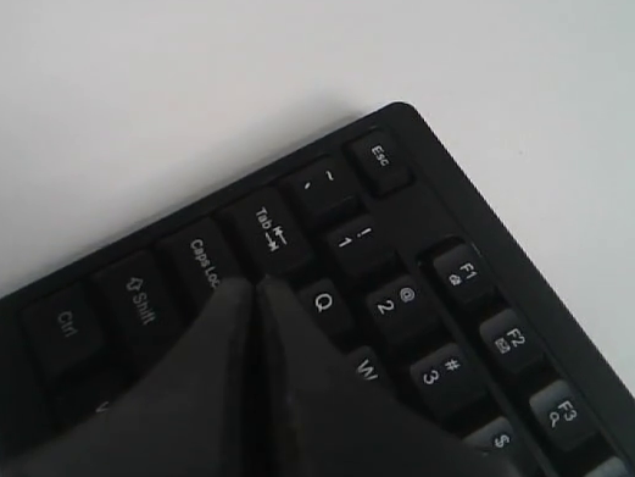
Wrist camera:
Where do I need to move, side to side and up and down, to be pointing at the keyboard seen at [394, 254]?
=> right 3.8 centimetres / up 0.1 centimetres
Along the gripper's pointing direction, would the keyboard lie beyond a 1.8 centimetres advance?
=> yes
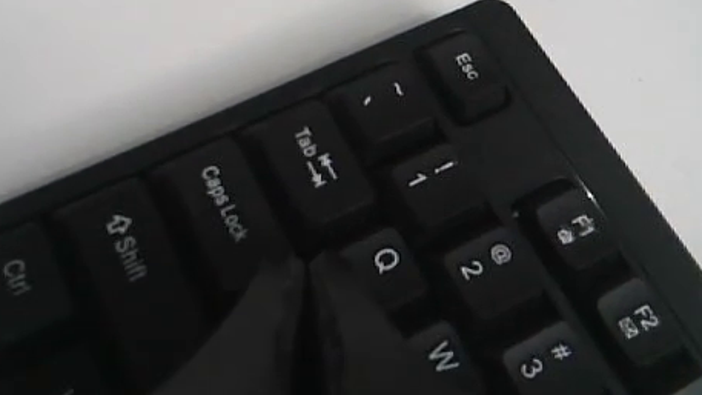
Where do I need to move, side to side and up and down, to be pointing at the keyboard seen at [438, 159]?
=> right 2.6 centimetres / up 1.8 centimetres
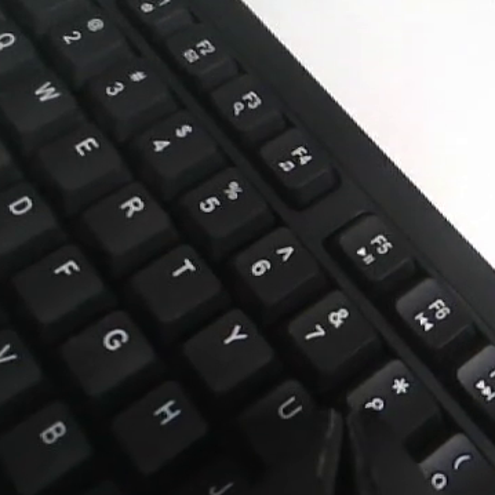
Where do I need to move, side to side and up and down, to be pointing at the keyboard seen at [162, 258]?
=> left 3.8 centimetres / up 3.2 centimetres
